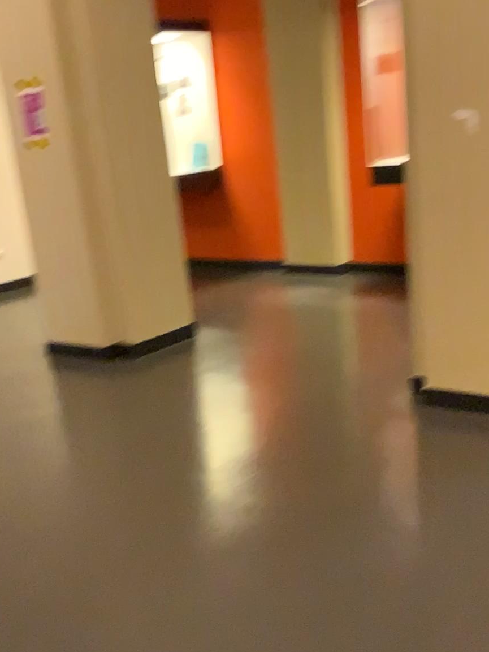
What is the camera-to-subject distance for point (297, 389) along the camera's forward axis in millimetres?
4645

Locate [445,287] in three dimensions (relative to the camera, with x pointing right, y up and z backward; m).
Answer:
(0.87, 0.16, -3.93)

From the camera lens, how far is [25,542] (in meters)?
3.19

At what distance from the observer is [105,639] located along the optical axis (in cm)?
252

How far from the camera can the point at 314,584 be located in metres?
2.71

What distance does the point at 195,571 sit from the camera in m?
2.85

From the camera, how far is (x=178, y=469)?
12.2ft

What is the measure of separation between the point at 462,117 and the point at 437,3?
45cm

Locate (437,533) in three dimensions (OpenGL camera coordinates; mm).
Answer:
(639, -688, -2950)

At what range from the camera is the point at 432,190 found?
152 inches

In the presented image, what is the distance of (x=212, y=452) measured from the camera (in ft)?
12.7

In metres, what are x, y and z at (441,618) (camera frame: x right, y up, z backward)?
(0.55, -0.81, -2.46)

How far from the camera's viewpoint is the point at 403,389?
4.46 meters
